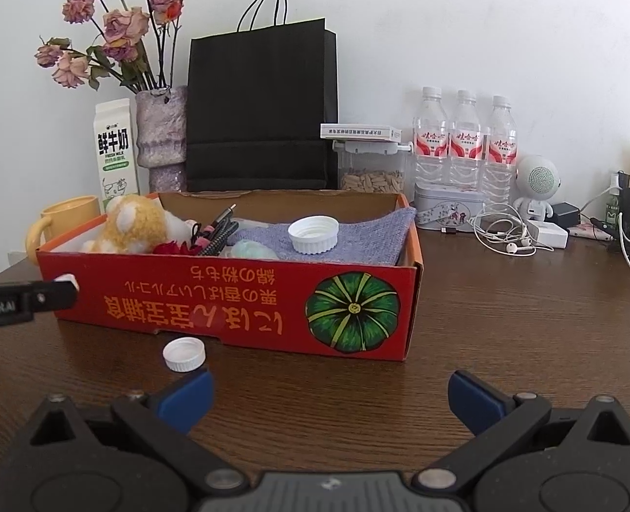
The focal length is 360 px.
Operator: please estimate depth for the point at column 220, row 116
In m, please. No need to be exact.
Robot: Around 0.58 m
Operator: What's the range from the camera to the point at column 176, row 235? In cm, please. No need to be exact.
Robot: Around 33 cm
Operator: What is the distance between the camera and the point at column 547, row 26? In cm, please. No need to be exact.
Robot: Around 47 cm
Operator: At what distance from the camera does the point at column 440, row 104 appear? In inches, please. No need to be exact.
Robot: Around 22 in
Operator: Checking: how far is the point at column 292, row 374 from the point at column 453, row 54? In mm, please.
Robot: Around 606 mm
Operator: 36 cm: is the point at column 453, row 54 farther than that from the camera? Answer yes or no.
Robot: Yes
